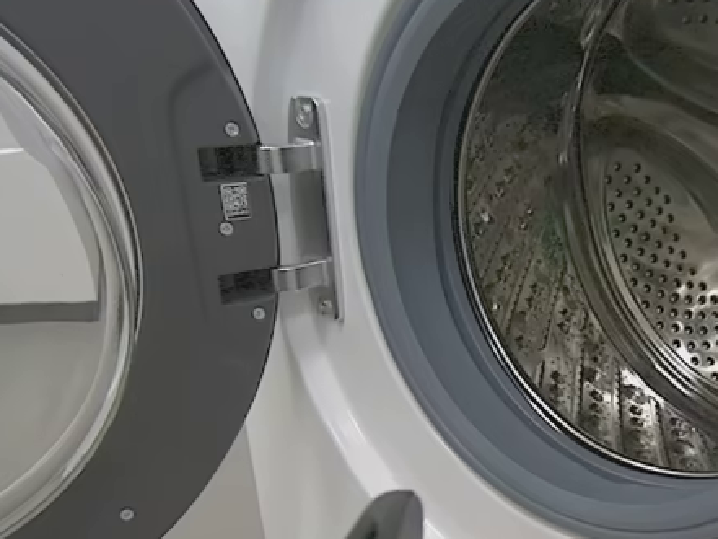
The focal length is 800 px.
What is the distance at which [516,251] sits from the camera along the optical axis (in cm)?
76.2

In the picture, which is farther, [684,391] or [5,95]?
[684,391]

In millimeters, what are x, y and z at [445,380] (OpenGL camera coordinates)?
(52, -69, -517)

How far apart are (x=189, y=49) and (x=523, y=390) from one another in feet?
0.939

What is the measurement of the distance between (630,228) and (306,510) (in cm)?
40.8

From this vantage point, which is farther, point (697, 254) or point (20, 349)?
point (697, 254)

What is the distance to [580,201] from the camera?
810 millimetres

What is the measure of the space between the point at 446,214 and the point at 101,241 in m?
0.207

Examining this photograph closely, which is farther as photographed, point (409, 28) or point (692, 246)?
point (692, 246)

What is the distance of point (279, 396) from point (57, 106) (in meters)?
0.240

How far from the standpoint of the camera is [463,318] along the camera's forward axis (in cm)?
56.6

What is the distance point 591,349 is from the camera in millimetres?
752

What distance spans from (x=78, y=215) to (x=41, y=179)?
2.3 centimetres

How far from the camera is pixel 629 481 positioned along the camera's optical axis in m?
0.477

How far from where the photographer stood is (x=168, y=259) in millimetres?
503

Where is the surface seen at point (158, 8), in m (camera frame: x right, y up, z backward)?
(-0.100, 0.131, -0.488)

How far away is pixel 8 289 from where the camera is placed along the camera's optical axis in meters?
0.467

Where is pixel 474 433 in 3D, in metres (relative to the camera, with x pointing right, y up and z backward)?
(0.069, -0.101, -0.500)

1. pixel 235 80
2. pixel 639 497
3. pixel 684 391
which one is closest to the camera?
pixel 639 497

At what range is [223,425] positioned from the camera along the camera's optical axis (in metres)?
0.542

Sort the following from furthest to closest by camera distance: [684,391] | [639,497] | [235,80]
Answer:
1. [684,391]
2. [235,80]
3. [639,497]

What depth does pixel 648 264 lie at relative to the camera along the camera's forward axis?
76.1 centimetres

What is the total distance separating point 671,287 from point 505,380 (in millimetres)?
280
